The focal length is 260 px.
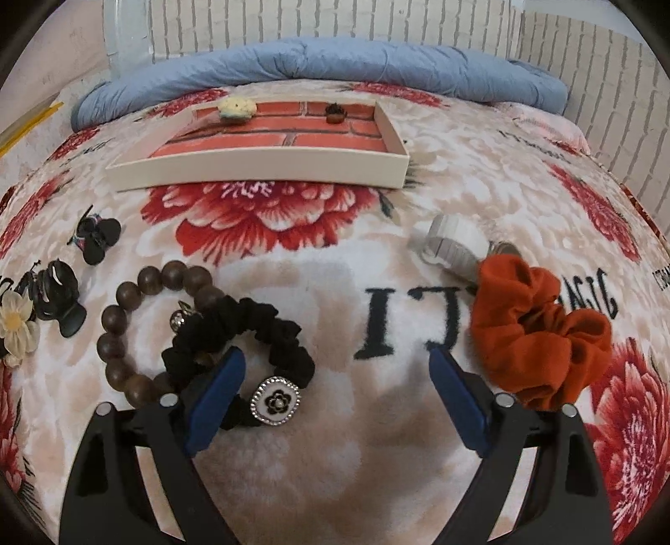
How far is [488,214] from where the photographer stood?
0.690ft

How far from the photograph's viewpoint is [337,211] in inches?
8.03

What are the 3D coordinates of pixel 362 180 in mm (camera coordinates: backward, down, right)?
(-219, -84, 24)

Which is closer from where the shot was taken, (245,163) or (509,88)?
(245,163)

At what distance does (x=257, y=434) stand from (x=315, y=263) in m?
0.108

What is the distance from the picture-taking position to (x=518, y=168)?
0.975 feet

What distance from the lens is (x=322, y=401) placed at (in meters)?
0.107

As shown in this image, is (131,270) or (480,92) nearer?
(131,270)

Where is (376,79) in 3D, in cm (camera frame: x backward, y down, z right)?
(-60.9, -58.9, 12.1)

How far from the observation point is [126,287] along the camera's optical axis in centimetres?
12.4

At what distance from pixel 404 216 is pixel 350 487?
0.193 metres

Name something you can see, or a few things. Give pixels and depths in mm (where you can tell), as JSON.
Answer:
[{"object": "white clip", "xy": [452, 243], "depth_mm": 145}, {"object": "white flower charm", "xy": [277, 400], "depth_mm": 98}, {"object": "black scrunchie", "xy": [251, 331]}, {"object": "orange scrunchie", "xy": [540, 336], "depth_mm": 96}, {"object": "rolled blue quilt", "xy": [318, 59], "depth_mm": 562}, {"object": "brick-patterned tray", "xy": [260, 164], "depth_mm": 207}]

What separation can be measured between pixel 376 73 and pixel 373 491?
870mm

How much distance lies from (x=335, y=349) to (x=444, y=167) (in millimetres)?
248

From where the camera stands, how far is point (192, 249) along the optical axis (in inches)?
6.53

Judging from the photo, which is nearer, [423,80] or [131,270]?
[131,270]

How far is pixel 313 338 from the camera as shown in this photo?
0.426ft

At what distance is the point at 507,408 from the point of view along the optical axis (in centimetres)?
6.1
